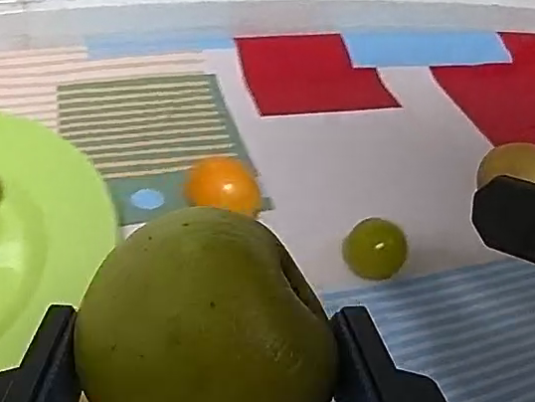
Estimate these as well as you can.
How wide should I open the fingers to get around the green lime-like fruit seen at (x=375, y=249)?
(A) 3 cm
(B) 2 cm
Answer: A
Which is the closer of the two, the green lime-like fruit seen at (x=375, y=249) or the yellowish-green fruit seen at (x=204, y=342)?
(A) the green lime-like fruit
(B) the yellowish-green fruit
Answer: B
